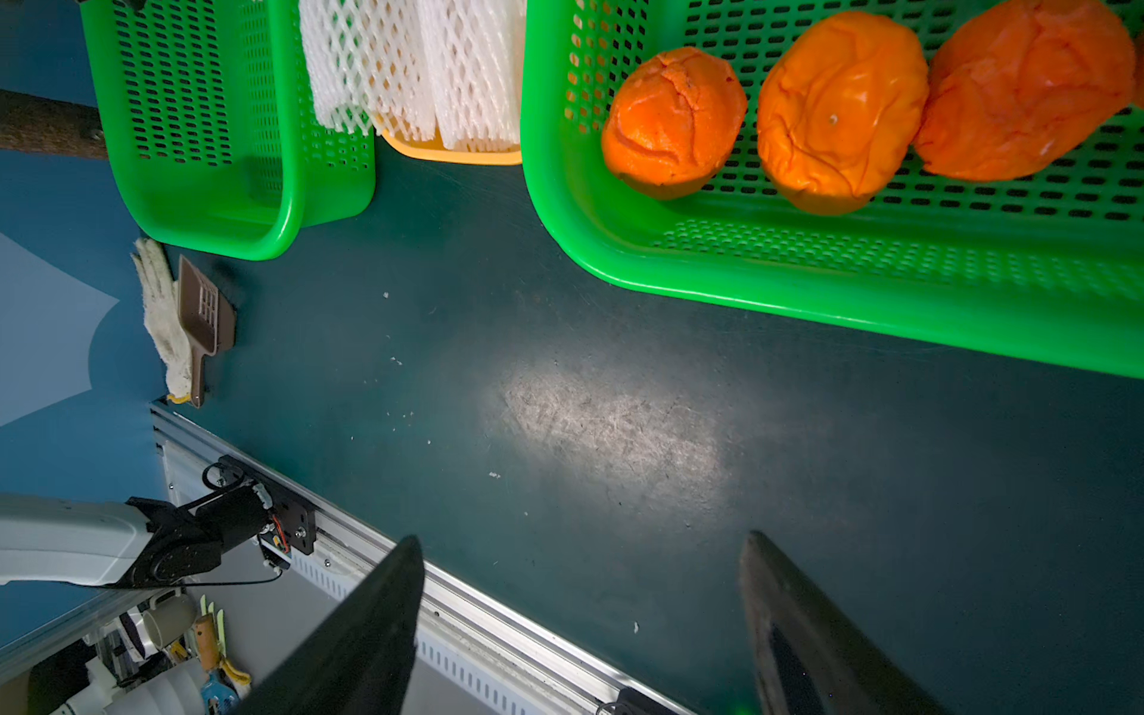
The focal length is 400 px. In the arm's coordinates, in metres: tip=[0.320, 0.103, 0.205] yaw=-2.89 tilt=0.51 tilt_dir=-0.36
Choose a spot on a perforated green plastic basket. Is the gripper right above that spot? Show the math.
Perforated green plastic basket: at (1007, 269)
Spot straight below the gripper: (697, 368)
Error right in the image ≈ 0.125 m
Error up in the image ≈ 0.065 m
Image right, in the arm's axes = (cos(yaw), sin(yaw)) = (cos(-2.89), sin(-2.89)) = (-0.969, -0.249)
Image up, in the arm's axes = (-sin(yaw), cos(yaw)) = (0.249, -0.969)
Move = error right × image right + error up × image up = 0.125 × (-0.969, -0.249) + 0.065 × (0.249, -0.969) = (-0.105, -0.094) m
New position = tip + move = (0.320, 0.103) + (-0.105, -0.094) = (0.215, 0.009) m
Distance to move = √((-0.105)² + (-0.094)²) = 0.141 m
Lined up (within 0.02 m)? 0.141 ≥ 0.02, so no
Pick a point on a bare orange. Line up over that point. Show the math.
Bare orange: at (843, 93)
Spot straight below the gripper: (697, 368)
Error right in the image ≈ 0.061 m
Error up in the image ≈ 0.131 m
Image right, in the arm's axes = (cos(yaw), sin(yaw)) = (cos(-2.89), sin(-2.89)) = (-0.969, -0.249)
Image up, in the arm's axes = (-sin(yaw), cos(yaw)) = (0.249, -0.969)
Move = error right × image right + error up × image up = 0.061 × (-0.969, -0.249) + 0.131 × (0.249, -0.969) = (-0.026, -0.142) m
New position = tip + move = (0.320, 0.103) + (-0.026, -0.142) = (0.294, -0.039) m
Distance to move = √((-0.026)² + (-0.142)²) = 0.144 m
Lined up before moving (within 0.02 m)? 0.144 ≥ 0.02, so no
